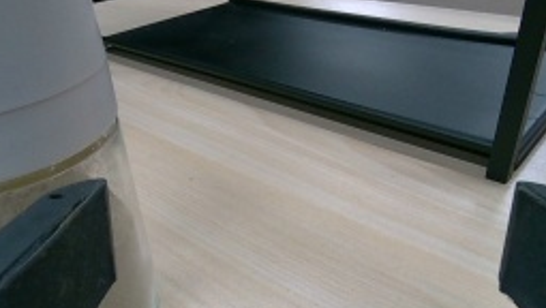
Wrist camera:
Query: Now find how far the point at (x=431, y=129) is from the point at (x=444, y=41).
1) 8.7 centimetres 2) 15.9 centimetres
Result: 2) 15.9 centimetres
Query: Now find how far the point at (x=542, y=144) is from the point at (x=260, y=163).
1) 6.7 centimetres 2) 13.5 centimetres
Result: 2) 13.5 centimetres
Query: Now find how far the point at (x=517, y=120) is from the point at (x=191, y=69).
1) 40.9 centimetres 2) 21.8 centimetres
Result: 2) 21.8 centimetres
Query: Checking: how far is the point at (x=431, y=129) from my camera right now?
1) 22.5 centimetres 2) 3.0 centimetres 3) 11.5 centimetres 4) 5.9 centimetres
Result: 1) 22.5 centimetres
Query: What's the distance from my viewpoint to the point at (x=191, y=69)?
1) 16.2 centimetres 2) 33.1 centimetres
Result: 2) 33.1 centimetres
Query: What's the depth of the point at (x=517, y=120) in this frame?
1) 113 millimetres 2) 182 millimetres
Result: 2) 182 millimetres
